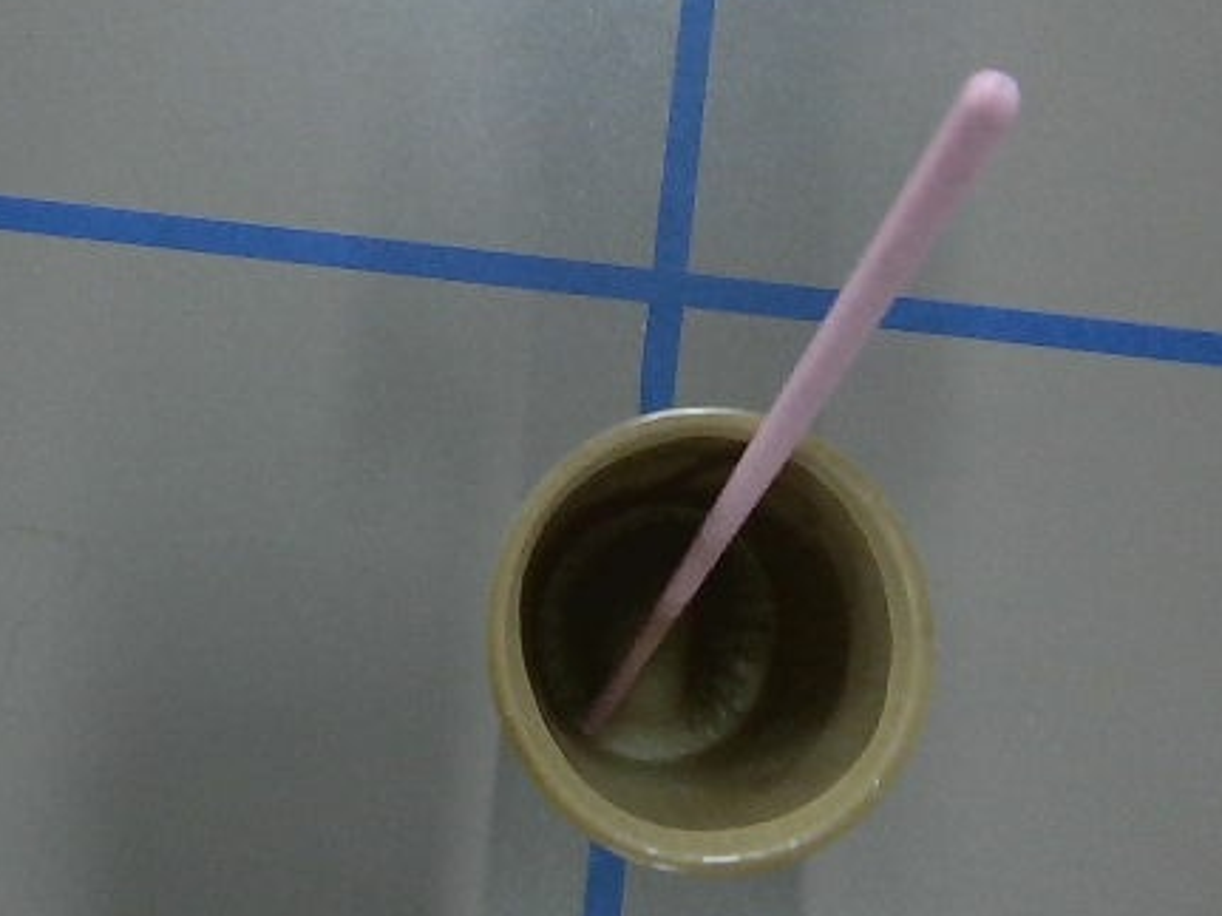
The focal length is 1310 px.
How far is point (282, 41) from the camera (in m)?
0.39
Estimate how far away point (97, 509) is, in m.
0.36
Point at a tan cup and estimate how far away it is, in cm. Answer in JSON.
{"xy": [803, 591], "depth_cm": 31.9}
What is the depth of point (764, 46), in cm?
39.1
